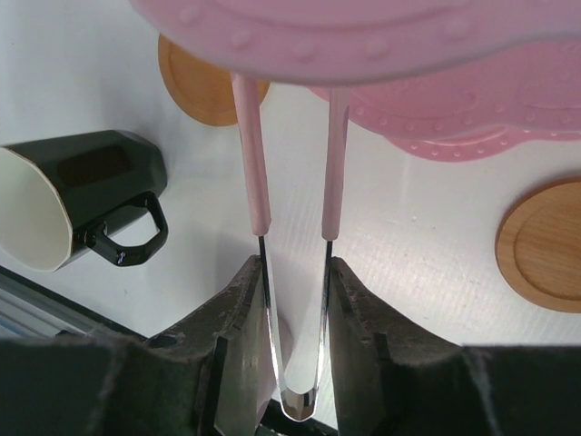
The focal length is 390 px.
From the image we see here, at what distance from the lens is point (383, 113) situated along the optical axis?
0.139 m

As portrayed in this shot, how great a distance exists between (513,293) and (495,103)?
18.3 cm

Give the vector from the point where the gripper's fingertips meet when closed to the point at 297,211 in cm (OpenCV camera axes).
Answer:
(0.3, -2.2, 15.0)

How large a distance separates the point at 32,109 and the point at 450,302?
398 mm

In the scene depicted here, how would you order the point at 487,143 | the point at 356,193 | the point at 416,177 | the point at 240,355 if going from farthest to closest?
the point at 356,193, the point at 416,177, the point at 487,143, the point at 240,355

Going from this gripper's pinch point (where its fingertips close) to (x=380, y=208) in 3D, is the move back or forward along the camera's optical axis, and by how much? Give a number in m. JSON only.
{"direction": "forward", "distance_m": 0.123}

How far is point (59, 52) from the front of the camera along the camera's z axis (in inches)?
12.94

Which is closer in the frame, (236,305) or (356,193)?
(236,305)

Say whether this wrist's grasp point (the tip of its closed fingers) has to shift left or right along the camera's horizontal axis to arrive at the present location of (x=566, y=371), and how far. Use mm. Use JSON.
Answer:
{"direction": "right", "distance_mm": 20}

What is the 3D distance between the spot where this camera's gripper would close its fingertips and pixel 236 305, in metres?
0.057

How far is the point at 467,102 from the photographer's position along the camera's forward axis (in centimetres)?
12.8

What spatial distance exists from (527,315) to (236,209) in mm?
227

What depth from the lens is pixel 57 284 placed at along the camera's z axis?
45.3 centimetres

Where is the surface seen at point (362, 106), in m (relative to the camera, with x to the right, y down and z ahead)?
(0.026, -0.040, 0.141)

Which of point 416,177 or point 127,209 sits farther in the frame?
point 127,209

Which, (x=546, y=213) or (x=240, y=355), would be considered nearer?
(x=240, y=355)

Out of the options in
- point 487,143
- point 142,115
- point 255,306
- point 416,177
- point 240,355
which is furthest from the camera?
point 142,115

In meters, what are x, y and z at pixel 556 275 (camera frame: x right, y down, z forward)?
(0.168, 0.036, 0.240)

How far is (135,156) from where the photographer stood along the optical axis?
0.297 m

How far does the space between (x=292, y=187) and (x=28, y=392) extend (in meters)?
0.266

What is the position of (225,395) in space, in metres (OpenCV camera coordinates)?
(-0.010, 0.028, 0.062)

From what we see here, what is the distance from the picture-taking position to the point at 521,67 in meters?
0.118

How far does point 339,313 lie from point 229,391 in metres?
0.044

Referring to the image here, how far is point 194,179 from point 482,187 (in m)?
0.216

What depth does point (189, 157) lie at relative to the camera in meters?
0.318

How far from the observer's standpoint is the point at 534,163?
0.742 ft

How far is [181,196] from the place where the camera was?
33.7 centimetres
